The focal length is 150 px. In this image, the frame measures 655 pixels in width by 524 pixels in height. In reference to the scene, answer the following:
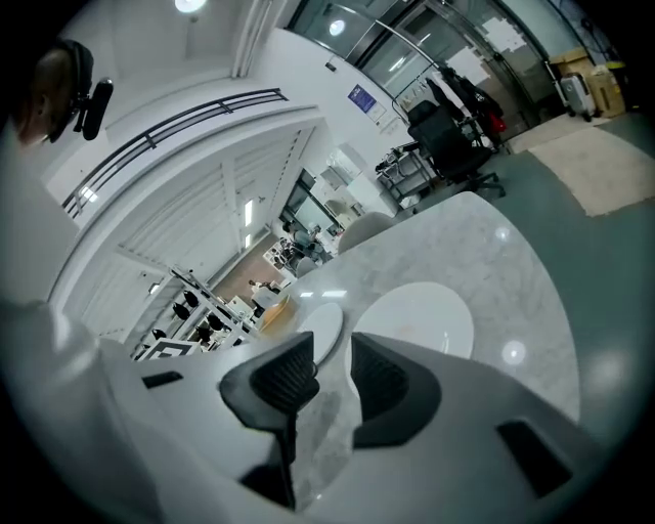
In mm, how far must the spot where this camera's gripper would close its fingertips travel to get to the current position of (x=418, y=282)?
144

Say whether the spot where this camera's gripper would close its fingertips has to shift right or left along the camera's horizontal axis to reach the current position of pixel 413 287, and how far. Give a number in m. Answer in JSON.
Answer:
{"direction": "right", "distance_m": 0.113}

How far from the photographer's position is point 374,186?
243.0 cm

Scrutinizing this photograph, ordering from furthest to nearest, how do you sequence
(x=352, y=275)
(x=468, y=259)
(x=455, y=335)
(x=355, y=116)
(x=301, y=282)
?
(x=355, y=116) → (x=301, y=282) → (x=352, y=275) → (x=468, y=259) → (x=455, y=335)

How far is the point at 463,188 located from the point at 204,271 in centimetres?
583.2

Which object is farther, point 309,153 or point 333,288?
point 309,153

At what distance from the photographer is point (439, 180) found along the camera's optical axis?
2.012 m

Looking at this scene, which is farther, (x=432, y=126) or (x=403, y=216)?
(x=403, y=216)

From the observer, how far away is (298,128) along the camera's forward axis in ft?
7.111

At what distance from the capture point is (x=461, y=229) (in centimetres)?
20.0

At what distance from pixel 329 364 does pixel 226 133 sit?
96.31 inches

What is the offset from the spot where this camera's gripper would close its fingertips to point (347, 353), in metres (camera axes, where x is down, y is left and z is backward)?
(0.082, -0.026, -0.083)

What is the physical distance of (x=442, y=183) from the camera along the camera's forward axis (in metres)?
1.985

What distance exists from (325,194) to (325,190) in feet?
0.331

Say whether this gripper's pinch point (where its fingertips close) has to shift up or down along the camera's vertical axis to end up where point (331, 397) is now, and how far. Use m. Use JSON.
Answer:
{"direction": "down", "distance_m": 0.127}

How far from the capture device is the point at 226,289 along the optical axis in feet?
12.584

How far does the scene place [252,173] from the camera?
269.4cm

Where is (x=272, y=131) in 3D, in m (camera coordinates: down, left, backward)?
(-1.811, 0.888, -1.791)

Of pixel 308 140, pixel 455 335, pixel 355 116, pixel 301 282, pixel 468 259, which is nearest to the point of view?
pixel 455 335

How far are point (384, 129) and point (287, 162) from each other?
2530mm

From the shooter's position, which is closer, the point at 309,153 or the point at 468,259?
the point at 468,259

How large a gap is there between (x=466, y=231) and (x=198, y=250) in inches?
169.30

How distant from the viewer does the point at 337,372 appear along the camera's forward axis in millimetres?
183

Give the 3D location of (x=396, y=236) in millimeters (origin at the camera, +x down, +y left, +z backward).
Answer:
(-46, -156, -363)

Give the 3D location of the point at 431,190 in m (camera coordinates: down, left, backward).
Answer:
(-1.053, -1.585, -2.140)

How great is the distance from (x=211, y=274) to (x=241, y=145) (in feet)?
12.136

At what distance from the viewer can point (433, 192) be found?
2069 millimetres
